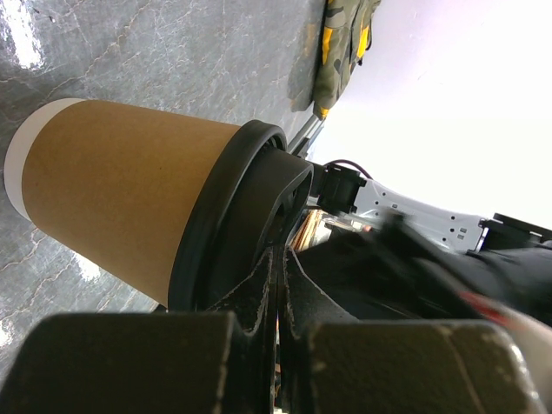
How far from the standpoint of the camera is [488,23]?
66.8cm

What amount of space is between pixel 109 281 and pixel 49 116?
0.123 metres

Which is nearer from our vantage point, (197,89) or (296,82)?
(197,89)

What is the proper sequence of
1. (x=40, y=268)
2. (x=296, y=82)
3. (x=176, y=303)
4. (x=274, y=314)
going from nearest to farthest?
(x=274, y=314) < (x=176, y=303) < (x=40, y=268) < (x=296, y=82)

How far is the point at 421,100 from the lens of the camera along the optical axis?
792mm

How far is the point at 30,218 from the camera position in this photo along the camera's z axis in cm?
14.3

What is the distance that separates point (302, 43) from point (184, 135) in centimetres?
39.9

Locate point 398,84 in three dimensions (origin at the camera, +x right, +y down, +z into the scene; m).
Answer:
(0.287, -0.286, 0.792)

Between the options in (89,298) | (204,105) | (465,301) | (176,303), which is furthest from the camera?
(204,105)

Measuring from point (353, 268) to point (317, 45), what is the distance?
46.2 centimetres

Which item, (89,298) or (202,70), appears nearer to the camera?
(89,298)

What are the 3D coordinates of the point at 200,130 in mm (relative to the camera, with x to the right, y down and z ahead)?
(-27, -28, 124)

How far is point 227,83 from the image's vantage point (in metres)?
0.288

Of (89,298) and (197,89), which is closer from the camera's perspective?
(89,298)

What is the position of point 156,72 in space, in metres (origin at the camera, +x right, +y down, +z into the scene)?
(-0.069, -0.078, 0.197)

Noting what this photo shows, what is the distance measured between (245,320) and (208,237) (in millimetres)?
37

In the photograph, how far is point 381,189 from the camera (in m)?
0.570

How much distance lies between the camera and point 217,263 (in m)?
0.108

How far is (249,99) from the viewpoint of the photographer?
1.137ft

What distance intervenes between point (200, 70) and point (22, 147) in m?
0.139

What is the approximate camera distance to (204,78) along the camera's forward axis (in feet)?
0.821

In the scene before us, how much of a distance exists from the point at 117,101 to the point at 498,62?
0.789m

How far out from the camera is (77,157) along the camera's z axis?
125 millimetres
